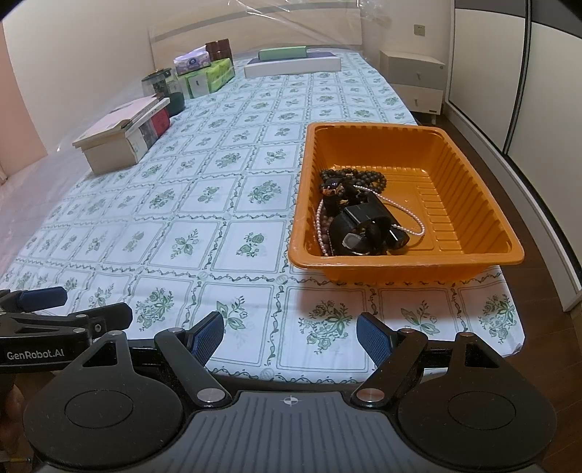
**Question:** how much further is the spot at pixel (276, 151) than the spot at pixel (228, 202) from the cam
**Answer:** approximately 0.082 m

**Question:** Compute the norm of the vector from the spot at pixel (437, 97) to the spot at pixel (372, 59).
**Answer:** approximately 0.520 m

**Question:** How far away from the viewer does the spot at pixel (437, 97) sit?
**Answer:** approximately 1.386 m

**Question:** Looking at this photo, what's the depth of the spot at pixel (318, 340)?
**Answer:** approximately 0.215 m

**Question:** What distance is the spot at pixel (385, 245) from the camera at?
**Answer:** approximately 0.255 m

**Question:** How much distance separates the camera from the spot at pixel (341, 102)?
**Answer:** approximately 0.579 m

